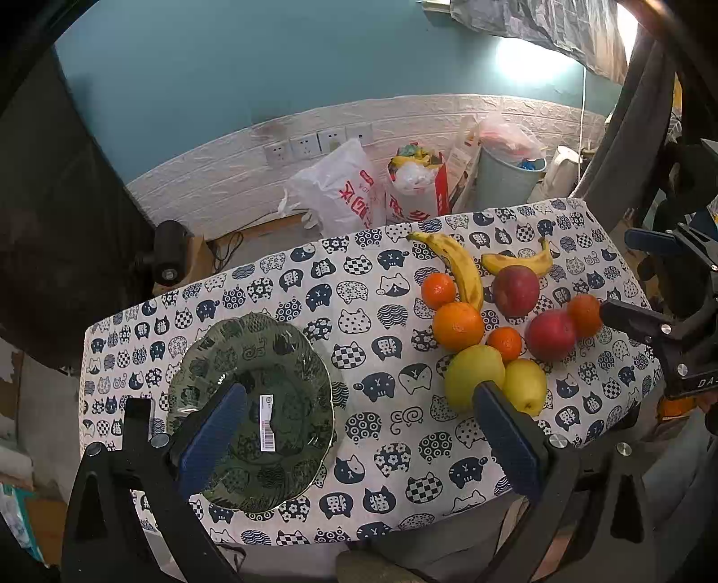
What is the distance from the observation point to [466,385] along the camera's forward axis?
26.4cm

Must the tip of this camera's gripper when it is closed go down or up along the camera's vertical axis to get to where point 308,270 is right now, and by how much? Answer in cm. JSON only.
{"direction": "up", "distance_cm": 8.1}

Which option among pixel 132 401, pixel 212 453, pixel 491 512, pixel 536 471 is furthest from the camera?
pixel 132 401

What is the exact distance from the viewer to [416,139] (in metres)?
0.79

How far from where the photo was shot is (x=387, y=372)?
321 mm

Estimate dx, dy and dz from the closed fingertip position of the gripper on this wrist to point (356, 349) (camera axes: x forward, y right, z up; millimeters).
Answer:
(202, -1, -22)

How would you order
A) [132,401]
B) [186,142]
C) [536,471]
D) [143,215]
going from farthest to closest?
[143,215] > [186,142] > [132,401] > [536,471]

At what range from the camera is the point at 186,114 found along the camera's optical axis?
0.53 m

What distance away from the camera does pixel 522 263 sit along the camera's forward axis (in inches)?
14.25

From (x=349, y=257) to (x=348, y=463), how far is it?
0.28 metres

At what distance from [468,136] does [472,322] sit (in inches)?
29.76

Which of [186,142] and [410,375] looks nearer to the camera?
[410,375]

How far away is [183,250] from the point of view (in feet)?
2.61

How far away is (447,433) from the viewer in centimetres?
28.3

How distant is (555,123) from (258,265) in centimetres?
124.4

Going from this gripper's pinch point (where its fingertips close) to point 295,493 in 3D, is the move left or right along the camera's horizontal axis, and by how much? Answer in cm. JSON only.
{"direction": "left", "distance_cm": 6.3}

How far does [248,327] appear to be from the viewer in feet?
1.16

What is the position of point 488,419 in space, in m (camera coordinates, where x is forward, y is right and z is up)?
(0.093, 0.052, -0.046)

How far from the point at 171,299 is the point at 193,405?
7.53 inches

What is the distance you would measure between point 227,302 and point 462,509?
428 millimetres

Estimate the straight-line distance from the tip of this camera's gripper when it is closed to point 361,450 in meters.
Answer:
0.19

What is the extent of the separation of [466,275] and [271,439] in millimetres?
337

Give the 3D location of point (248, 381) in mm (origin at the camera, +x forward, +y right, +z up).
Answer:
(352, -151, -110)

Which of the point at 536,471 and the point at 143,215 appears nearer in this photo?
the point at 536,471

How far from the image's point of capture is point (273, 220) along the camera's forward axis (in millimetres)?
962

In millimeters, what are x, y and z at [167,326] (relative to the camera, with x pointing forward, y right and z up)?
(397, -330, -41)

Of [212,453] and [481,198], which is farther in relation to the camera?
[481,198]
